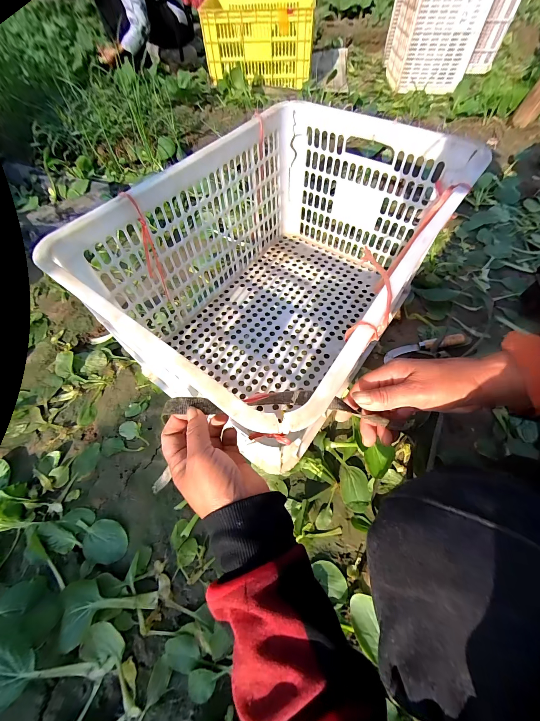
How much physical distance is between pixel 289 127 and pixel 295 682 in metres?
0.831

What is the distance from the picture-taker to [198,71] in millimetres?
1538

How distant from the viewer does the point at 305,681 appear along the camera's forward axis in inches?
6.27

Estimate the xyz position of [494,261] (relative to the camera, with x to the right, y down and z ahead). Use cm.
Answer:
(61.3, -26.9, 74.1)

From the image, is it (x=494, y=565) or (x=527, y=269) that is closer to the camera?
(x=494, y=565)

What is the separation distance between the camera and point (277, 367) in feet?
1.937

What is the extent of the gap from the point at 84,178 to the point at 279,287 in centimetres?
80.8

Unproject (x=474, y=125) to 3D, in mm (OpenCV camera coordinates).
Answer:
(848, -970, 1122)

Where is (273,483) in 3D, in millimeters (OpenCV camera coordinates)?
(7, 227, 499)

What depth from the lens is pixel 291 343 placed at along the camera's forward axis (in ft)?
2.039

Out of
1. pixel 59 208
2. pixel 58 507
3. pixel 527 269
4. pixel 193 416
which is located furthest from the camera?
pixel 59 208

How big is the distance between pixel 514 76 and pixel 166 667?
3.051 m

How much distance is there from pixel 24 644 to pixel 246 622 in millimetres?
424

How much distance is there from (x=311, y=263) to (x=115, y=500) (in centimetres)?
70.4

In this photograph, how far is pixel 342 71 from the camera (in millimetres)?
1754

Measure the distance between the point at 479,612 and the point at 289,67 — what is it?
7.108 feet

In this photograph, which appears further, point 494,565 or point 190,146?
point 190,146

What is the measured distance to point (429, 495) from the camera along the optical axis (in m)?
0.171

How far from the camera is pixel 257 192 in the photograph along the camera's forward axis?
0.632 m

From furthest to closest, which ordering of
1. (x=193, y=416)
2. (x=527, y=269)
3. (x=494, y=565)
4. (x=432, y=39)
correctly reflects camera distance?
(x=432, y=39), (x=527, y=269), (x=193, y=416), (x=494, y=565)

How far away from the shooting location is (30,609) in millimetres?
408

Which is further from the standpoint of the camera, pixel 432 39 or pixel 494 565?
pixel 432 39

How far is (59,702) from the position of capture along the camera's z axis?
0.363 metres
